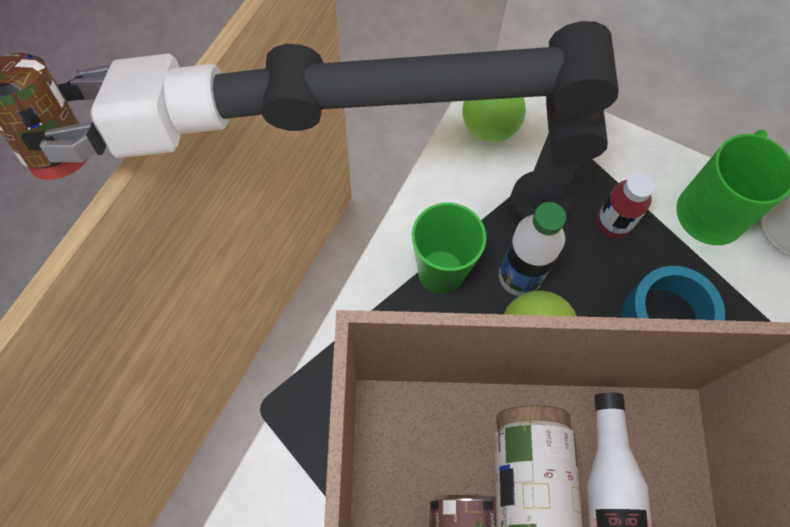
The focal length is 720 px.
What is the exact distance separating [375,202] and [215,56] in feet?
2.684

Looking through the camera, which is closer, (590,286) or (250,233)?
(590,286)

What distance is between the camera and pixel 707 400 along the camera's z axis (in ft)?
2.549

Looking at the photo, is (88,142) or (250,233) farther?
(250,233)

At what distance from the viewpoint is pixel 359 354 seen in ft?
2.275

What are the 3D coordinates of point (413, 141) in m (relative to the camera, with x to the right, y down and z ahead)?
(0.043, -0.282, 1.668)

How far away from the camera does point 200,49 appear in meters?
1.752

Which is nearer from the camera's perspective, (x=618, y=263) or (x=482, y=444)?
(x=482, y=444)

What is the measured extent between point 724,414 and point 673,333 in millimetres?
192

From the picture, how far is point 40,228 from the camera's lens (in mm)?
1570

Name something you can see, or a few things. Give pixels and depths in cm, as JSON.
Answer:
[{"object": "cup", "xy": [447, 245], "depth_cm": 84.2}]

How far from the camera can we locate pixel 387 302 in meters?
0.835

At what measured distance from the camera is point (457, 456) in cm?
76.9

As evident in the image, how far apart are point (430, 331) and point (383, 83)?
22.2 centimetres

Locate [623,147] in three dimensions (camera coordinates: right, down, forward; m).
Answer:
(0.291, -0.147, 0.919)

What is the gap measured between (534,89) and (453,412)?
1.173ft

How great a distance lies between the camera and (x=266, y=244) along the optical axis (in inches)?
48.31

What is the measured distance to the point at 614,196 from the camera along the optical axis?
814mm
